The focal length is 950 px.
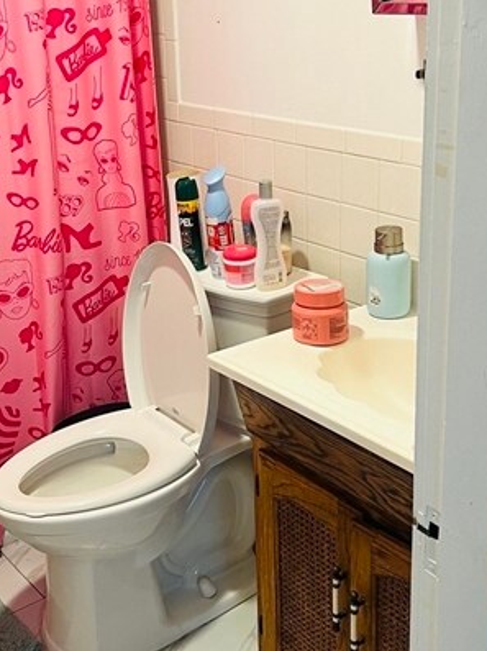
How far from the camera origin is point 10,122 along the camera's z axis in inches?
87.8

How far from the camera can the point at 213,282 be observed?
211cm

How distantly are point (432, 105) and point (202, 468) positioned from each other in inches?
51.6

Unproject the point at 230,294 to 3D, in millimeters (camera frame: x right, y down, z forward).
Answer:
(-29, -68, 2041)

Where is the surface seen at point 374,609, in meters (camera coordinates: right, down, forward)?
(0.22, 0.48, 1.66)

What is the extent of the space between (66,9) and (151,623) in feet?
4.79

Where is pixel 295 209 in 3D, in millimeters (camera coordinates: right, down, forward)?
(120, -269, 2180)

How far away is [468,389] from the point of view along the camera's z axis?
98 centimetres

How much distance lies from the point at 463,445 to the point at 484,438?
0.03 m

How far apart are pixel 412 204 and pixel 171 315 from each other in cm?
61

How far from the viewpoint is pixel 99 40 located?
232cm

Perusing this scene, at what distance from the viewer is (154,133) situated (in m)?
2.50

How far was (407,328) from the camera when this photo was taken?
1.87 m

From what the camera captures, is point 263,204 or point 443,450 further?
point 263,204

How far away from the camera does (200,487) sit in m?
2.19

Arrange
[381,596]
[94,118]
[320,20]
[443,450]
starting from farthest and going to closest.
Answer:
[94,118], [320,20], [381,596], [443,450]

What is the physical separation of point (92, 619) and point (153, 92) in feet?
4.31

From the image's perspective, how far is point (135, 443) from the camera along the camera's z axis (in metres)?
2.21

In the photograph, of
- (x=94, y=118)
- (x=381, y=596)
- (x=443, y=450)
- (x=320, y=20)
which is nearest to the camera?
(x=443, y=450)

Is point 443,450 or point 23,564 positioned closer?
point 443,450

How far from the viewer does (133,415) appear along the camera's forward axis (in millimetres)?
2272

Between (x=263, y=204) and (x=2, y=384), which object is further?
(x=2, y=384)

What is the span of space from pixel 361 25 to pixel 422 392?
1.10 metres
